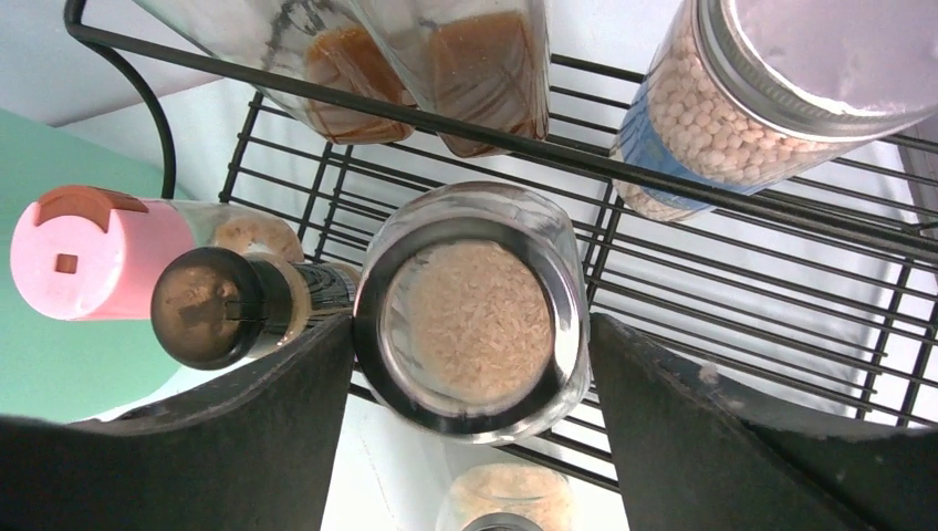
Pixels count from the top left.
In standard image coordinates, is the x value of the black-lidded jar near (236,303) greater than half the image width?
No
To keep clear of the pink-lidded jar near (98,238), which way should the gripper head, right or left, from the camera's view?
Right
